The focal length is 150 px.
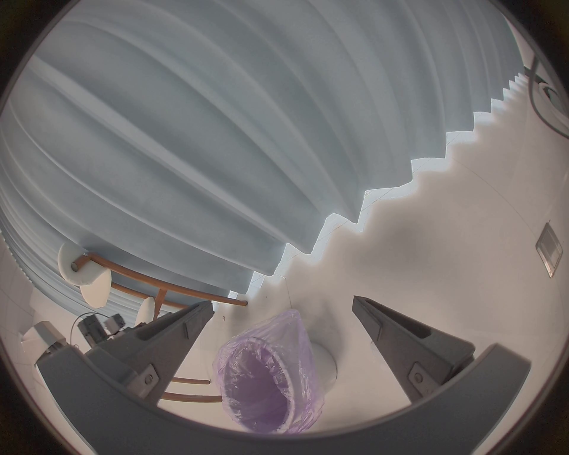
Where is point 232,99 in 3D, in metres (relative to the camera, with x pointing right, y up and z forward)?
(-0.106, 0.262, 0.248)

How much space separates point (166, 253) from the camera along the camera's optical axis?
46.0 centimetres

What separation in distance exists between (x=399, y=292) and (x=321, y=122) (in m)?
0.472

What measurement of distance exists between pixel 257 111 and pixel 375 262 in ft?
1.633

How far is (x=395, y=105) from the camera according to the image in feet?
0.784

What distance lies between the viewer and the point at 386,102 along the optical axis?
0.236 meters

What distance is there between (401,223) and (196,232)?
629 millimetres

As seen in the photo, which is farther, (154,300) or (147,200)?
(154,300)

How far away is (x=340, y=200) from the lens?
1.347 feet

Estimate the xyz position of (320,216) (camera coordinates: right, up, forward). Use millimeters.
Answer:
(137, 41, 561)

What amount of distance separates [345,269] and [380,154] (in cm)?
36.8

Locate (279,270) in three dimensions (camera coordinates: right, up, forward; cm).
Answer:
(-2.1, -19.4, 67.3)

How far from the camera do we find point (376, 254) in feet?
1.404

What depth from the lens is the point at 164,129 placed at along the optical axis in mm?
220

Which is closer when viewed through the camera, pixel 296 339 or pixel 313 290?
pixel 296 339

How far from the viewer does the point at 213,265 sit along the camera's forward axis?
0.584 metres

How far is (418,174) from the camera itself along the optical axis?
0.423 meters

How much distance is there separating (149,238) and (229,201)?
1.156 ft

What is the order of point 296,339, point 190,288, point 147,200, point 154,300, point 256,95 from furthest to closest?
1. point 190,288
2. point 154,300
3. point 147,200
4. point 296,339
5. point 256,95

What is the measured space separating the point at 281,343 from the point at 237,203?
0.313 meters

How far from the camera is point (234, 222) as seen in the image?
495 millimetres

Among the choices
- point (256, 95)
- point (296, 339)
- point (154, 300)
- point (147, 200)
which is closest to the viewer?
point (256, 95)
